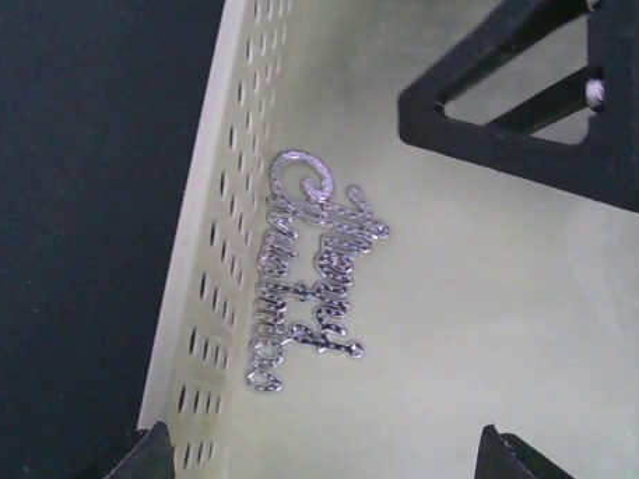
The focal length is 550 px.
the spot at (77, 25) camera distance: 0.251 metres.
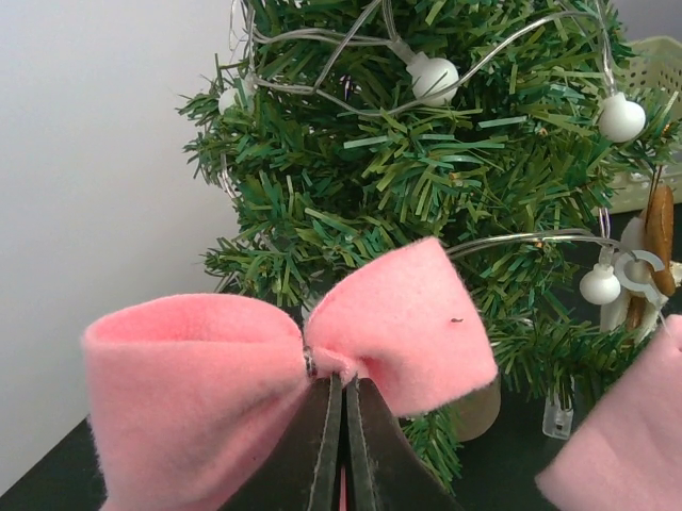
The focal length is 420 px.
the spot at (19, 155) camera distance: 0.410 metres.
